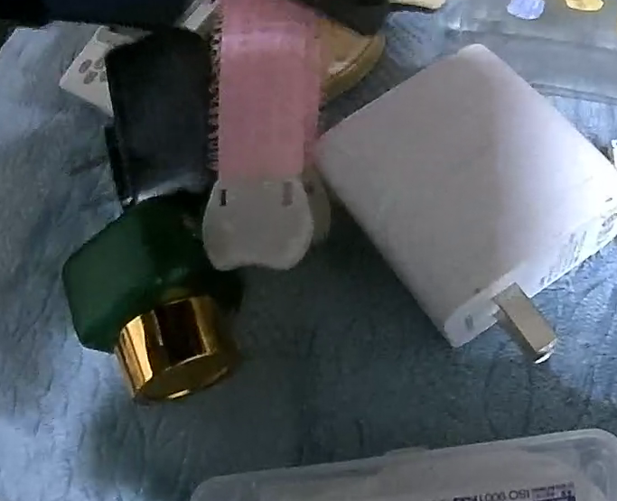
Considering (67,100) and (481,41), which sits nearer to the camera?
(481,41)

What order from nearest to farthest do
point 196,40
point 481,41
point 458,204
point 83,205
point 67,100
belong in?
point 458,204 → point 481,41 → point 196,40 → point 83,205 → point 67,100

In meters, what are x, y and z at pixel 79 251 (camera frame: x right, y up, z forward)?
(-0.058, 0.003, 0.136)

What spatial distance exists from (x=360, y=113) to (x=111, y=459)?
11.5 cm

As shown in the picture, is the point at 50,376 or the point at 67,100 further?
the point at 67,100

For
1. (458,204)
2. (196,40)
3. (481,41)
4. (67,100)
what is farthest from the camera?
(67,100)

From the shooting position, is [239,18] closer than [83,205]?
Yes

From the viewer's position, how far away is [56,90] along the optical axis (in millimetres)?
226

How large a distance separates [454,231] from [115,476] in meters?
0.11

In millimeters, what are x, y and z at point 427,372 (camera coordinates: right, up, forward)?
(28, -28, 126)

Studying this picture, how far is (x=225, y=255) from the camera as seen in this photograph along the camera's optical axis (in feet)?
0.43

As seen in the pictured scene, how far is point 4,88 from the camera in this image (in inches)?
9.80

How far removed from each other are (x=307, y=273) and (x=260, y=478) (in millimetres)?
59

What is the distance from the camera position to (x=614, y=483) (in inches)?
3.07

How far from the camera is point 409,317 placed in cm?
13.3

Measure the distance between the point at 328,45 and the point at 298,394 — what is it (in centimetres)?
10.0

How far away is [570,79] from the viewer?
136 millimetres

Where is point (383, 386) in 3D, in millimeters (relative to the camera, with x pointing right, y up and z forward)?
(18, -32, 128)

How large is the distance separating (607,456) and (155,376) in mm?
97

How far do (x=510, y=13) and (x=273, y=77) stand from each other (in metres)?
0.06

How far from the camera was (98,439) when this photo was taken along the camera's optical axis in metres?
0.15

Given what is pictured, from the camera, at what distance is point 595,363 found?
4.47 inches

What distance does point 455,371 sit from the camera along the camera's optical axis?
124 mm
